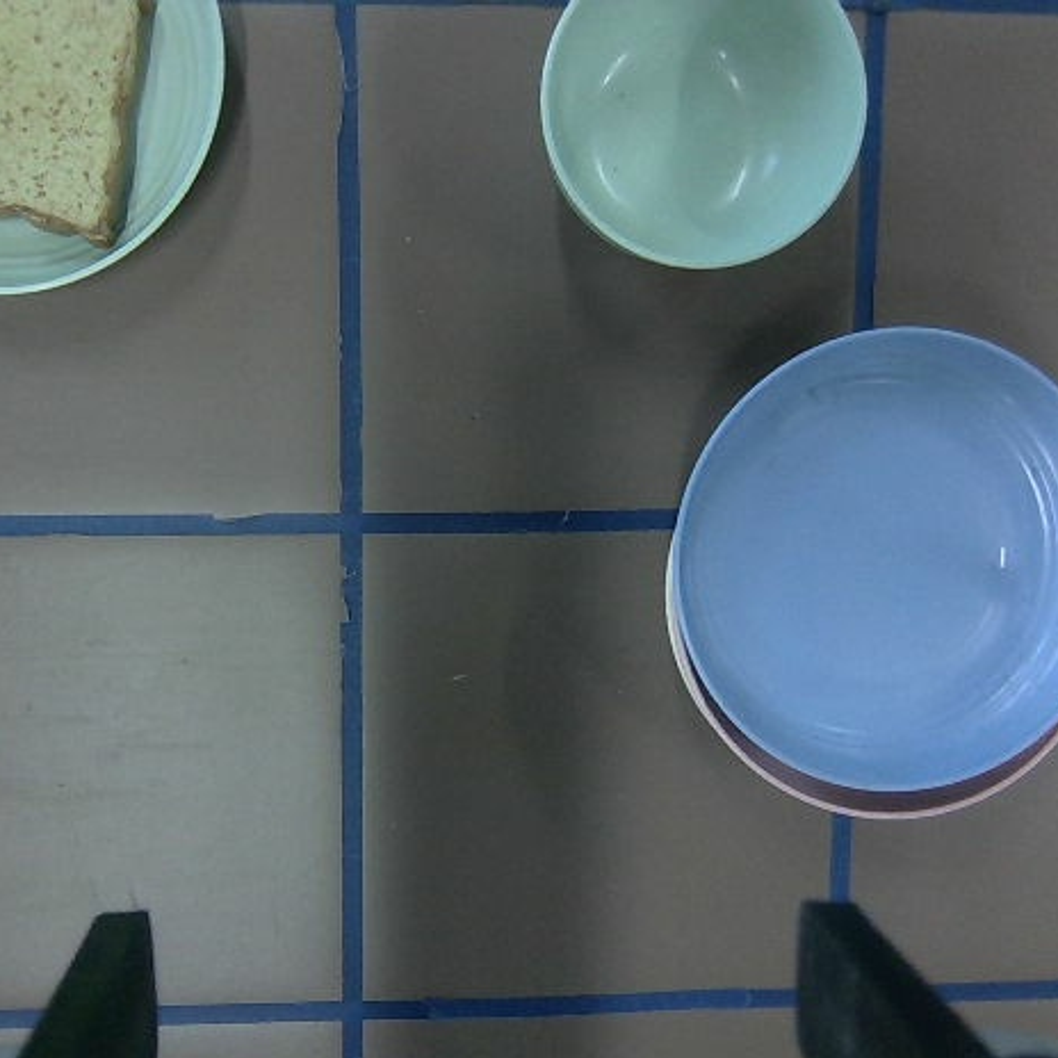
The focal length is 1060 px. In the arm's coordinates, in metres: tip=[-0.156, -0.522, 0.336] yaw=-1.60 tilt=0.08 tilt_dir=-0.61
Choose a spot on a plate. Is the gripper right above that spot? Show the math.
Plate: at (894, 523)
Spot straight below the gripper: (386, 640)
Error right in the image ≈ 0.242 m
Error up in the image ≈ 0.051 m
Image right, in the arm's axes = (cos(yaw), sin(yaw)) = (cos(-1.60), sin(-1.60)) = (-0.029, -1.000)
Image up, in the arm's axes = (-sin(yaw), cos(yaw)) = (1.000, -0.029)
Move = error right × image right + error up × image up = 0.242 × (-0.029, -1.000) + 0.051 × (1.000, -0.029) = (0.044, -0.243) m
New position = tip + move = (-0.156, -0.522) + (0.044, -0.243) = (-0.112, -0.765) m
Length of the move = √(0.044² + (-0.243)²) = 0.247 m
Lined up (within 0.02 m)? 0.247 ≥ 0.02, so no
